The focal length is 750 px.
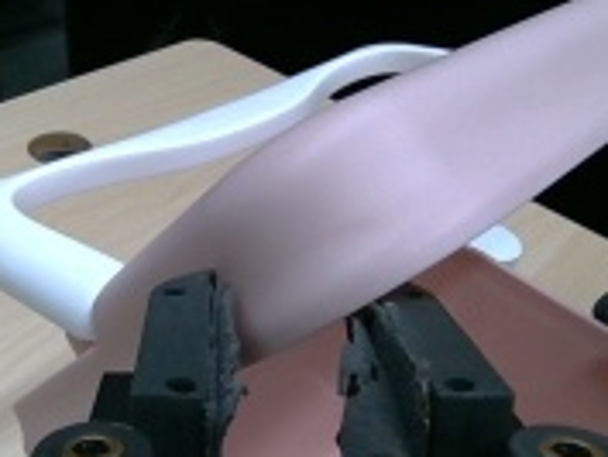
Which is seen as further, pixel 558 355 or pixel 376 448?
pixel 558 355

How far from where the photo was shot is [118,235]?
50.0 centimetres

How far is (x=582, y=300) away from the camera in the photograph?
530 mm

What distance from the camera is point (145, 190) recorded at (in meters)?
0.55

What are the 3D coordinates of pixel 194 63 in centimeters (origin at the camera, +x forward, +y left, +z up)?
(72.5, 10.7, 15.7)

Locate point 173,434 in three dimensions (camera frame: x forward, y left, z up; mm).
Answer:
(74, 13, -21)

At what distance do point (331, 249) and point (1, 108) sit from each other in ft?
1.89

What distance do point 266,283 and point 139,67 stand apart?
634 mm

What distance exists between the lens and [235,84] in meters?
0.70

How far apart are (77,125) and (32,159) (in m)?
0.06

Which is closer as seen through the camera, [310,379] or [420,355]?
[420,355]

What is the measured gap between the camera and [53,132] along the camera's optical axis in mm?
587

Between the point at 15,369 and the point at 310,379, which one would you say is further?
the point at 15,369

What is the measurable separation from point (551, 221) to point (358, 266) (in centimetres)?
53.7

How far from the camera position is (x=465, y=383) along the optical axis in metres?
0.08

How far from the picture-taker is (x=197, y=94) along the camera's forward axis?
2.223ft

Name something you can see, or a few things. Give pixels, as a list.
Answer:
- lid (492, 128)

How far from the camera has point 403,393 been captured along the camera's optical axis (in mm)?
86
